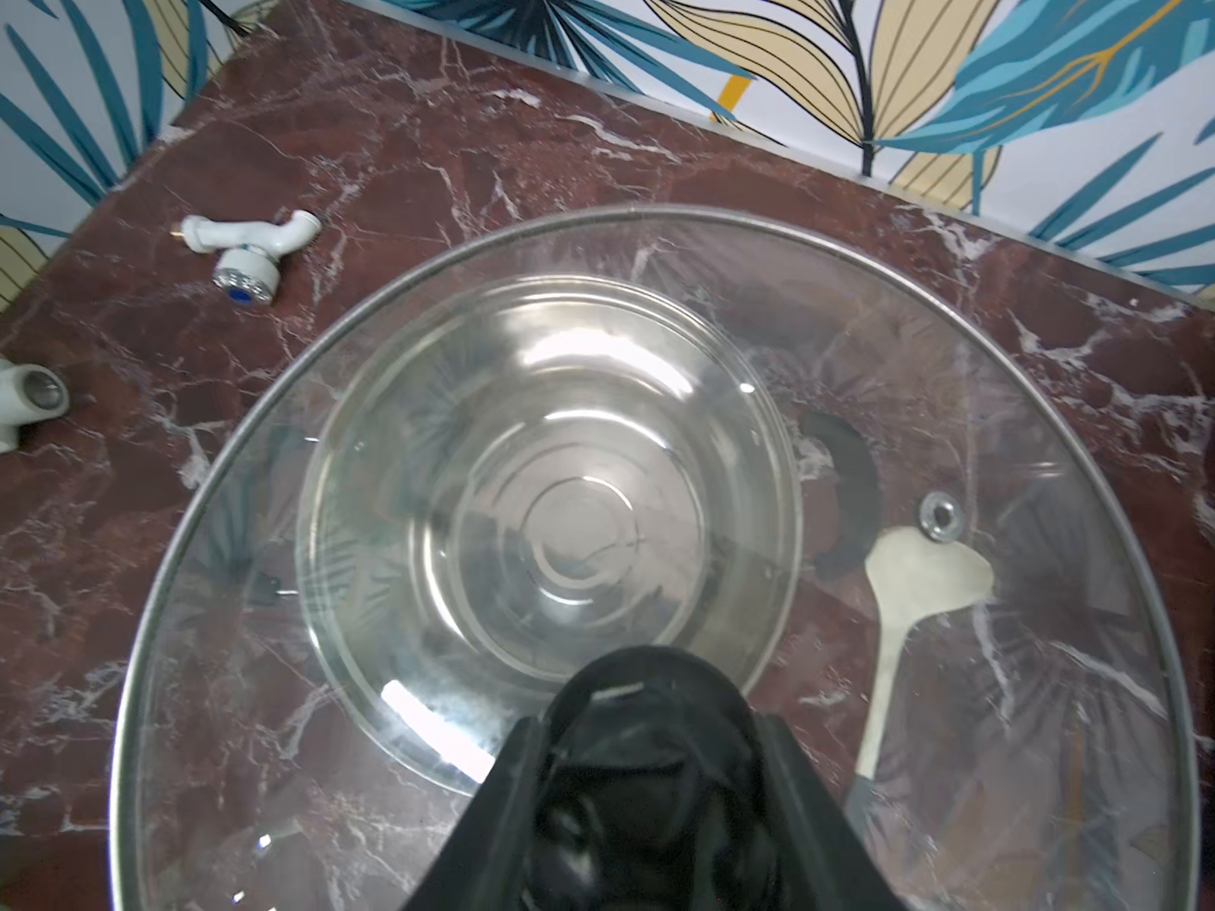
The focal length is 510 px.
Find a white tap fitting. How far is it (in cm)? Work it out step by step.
Location: (251, 241)
Edges: (246, 221), (250, 303)
Apparent size = sqrt((250 - 246)**2 + (303 - 221)**2) = 82 px
Actual size ~ 6.8 cm
Distance from the camera = focal length * actual size / apparent size = 510 * 6.8 / 82 = 42.3 cm
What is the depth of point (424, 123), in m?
0.49
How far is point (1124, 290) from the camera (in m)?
0.46
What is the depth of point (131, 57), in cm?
48.6
